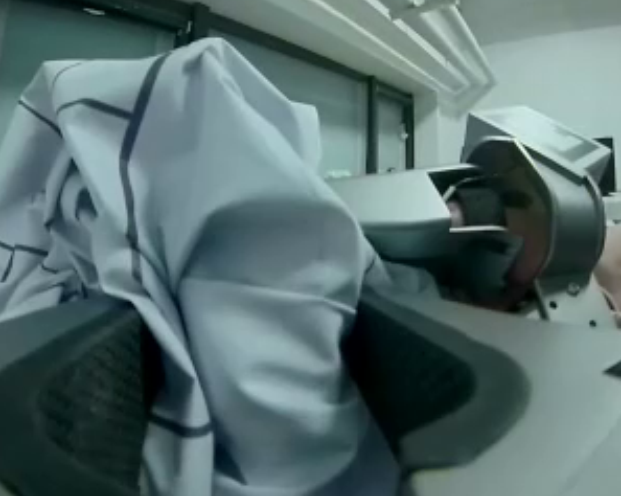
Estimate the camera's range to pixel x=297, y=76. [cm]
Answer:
170
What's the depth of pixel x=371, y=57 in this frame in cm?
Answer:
183
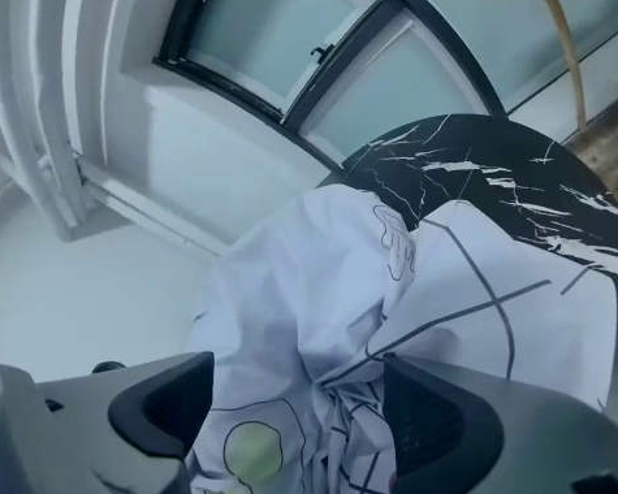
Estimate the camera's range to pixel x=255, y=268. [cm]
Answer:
14
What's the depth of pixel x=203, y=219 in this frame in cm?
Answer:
124
